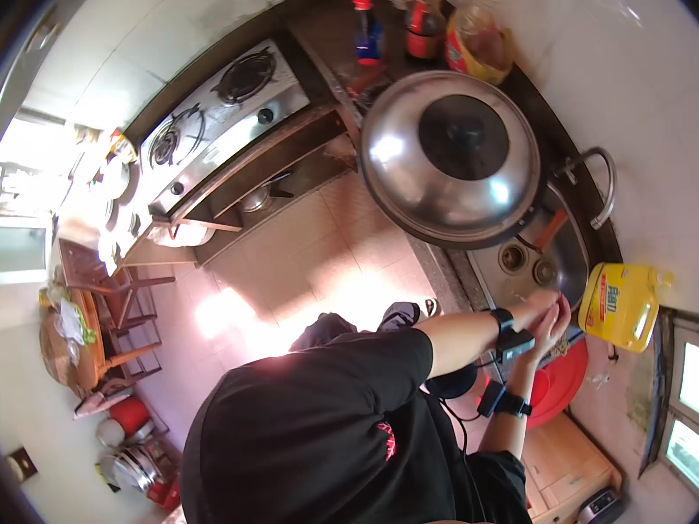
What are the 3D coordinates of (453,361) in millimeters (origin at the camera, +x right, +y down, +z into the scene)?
(148, 144, 349)

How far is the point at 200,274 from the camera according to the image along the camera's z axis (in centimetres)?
160.9

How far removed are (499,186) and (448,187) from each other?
119 mm

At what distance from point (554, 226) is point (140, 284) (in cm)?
272.5

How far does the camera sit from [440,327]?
356mm

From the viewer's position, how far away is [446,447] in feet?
0.895

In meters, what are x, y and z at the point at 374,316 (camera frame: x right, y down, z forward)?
(0.130, 0.287, 1.394)

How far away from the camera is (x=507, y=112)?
1.360 ft

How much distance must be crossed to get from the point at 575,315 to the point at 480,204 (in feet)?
1.470

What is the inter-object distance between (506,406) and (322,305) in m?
1.203

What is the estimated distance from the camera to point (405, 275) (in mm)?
1409

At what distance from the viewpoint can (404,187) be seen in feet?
1.852

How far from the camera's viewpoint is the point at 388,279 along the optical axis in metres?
1.420

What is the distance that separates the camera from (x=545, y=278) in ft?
2.265

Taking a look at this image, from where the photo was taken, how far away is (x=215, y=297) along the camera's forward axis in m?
1.637

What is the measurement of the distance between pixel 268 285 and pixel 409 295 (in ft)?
2.673

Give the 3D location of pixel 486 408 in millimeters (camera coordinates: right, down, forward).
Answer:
(248, 271, 395)

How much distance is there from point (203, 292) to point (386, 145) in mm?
1623
